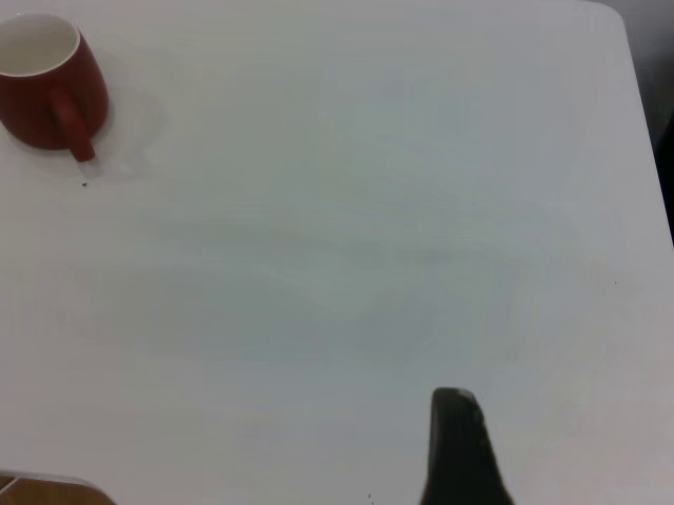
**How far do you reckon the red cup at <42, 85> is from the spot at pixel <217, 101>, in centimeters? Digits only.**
16.1

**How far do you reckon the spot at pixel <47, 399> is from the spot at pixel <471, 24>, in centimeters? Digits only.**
54.1

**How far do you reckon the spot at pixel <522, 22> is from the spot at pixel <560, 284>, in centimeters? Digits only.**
31.5

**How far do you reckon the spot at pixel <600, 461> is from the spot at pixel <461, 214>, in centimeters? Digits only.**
22.4

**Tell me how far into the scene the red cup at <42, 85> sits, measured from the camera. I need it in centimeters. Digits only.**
50.4

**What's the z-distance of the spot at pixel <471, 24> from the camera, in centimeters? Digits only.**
68.3

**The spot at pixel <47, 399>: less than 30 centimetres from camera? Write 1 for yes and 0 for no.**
0

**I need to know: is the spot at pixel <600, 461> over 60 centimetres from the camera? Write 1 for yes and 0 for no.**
0

